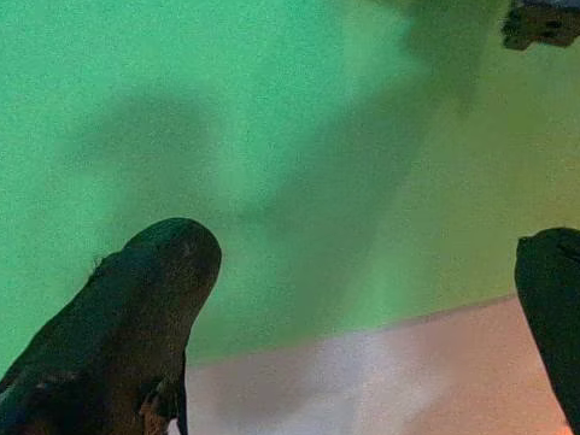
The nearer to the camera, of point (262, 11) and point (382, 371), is point (262, 11).
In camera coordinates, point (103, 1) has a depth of 20.6 cm.
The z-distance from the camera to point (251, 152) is 26.7 cm.
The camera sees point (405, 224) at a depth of 33.1 cm.
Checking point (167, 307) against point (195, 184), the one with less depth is point (167, 307).
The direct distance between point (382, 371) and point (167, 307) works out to 39.5 cm.
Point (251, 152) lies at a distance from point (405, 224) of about 12.5 cm.
